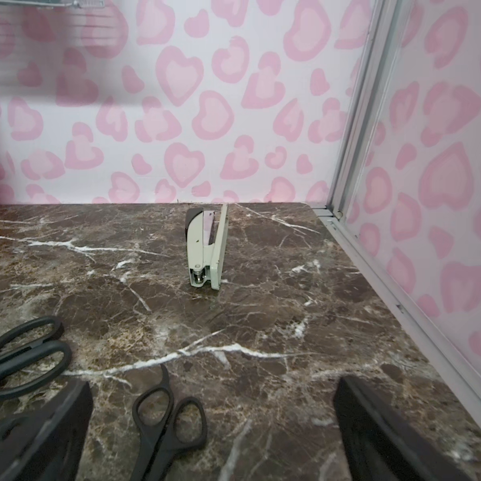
<question>The grey stapler @ (205, 251): nearer than 0.3 metres to the end effector's fingertips? Return a boolean.</question>
<answer>True</answer>
